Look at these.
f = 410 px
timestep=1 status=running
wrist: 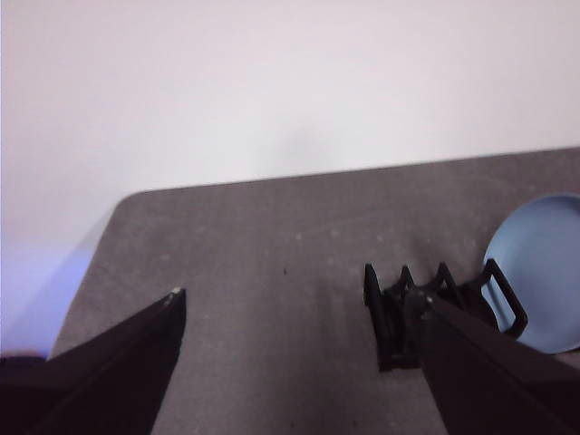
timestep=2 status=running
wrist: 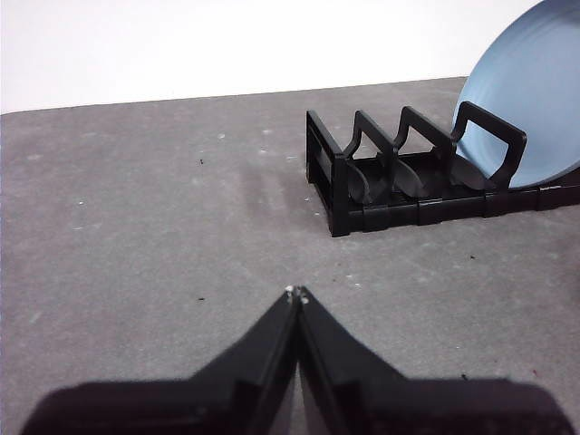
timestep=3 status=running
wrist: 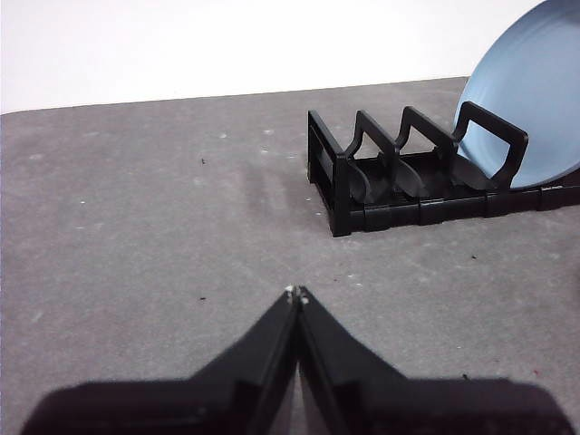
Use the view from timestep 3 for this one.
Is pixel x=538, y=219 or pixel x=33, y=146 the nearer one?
pixel x=538, y=219
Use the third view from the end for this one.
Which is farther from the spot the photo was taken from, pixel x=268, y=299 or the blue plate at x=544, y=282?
pixel x=268, y=299
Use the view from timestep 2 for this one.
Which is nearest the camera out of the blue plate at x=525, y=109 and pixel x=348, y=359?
pixel x=348, y=359
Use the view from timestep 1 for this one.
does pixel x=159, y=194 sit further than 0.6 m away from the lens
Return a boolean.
true
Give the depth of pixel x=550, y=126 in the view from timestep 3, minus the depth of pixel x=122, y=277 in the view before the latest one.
0.074 m
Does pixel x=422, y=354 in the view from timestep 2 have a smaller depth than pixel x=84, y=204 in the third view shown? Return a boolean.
true
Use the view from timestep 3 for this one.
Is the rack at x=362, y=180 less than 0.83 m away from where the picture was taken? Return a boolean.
true
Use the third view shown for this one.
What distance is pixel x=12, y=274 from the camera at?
0.331 m
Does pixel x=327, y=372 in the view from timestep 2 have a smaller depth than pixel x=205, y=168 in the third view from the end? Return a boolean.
true
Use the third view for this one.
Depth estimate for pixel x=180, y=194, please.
0.439 m
